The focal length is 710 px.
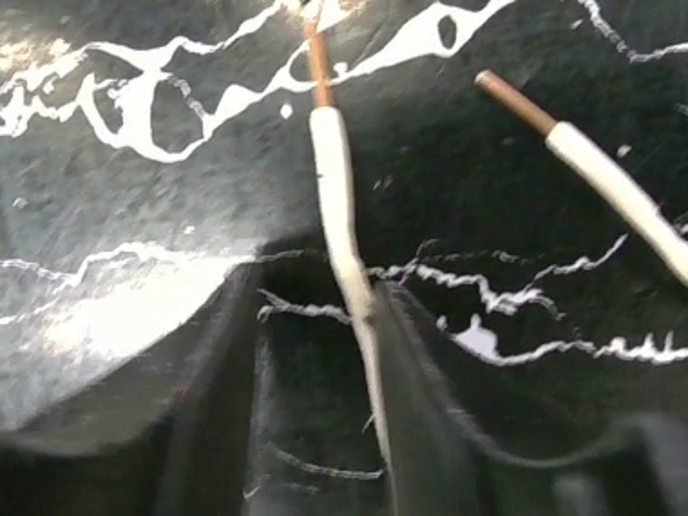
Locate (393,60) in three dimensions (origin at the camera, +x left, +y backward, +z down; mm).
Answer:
(-10, -148, -42)

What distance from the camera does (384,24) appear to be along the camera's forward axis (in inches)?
5.80

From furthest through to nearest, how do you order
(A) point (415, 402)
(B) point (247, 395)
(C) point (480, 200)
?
(C) point (480, 200) > (B) point (247, 395) > (A) point (415, 402)

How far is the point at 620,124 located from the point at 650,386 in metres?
0.055

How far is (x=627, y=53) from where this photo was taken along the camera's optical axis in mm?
144

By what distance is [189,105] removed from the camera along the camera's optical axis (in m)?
0.153

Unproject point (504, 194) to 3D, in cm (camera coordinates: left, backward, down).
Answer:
(-3.4, -15.0, -1.3)

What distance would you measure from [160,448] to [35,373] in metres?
0.112

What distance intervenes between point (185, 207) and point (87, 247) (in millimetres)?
25

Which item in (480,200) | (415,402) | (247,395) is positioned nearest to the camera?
(415,402)

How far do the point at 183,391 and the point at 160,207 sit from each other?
0.254 feet

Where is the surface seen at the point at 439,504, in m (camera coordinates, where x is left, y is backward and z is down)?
(-0.008, -0.060, 0.020)

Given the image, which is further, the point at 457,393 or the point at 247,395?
the point at 247,395

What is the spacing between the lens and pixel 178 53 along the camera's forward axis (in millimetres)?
152

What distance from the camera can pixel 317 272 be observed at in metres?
0.155

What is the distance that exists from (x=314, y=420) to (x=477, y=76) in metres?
0.082

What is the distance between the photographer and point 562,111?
0.147 metres

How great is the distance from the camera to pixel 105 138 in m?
0.155

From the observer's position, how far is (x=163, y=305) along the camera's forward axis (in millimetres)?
159

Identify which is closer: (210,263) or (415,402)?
(415,402)

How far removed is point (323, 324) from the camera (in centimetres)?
15.7

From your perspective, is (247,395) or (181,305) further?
(181,305)
